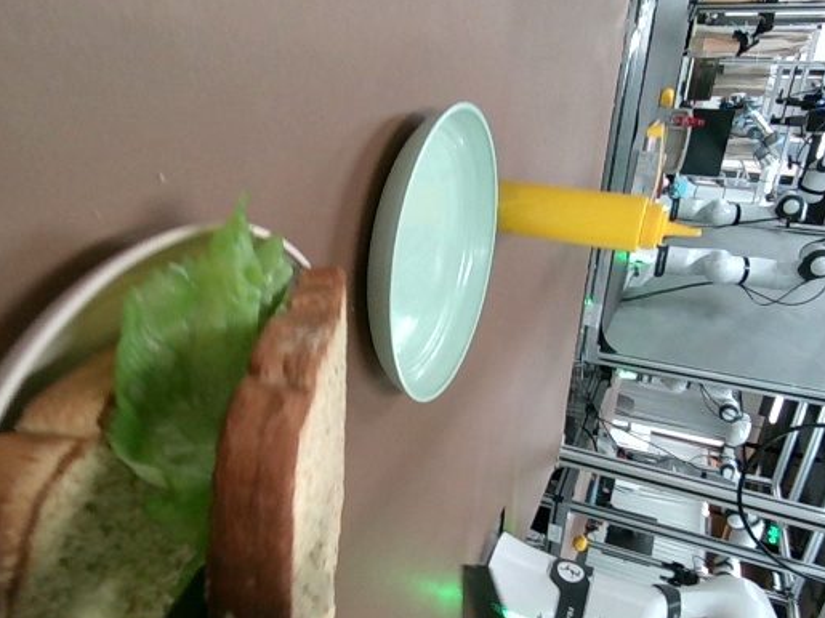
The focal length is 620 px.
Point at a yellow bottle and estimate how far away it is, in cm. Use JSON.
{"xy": [601, 220], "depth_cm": 53.1}
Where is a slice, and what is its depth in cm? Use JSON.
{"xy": [277, 484], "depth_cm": 11.4}
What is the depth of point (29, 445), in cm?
15.2
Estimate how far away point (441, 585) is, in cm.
71.5
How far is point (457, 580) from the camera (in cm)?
79.8
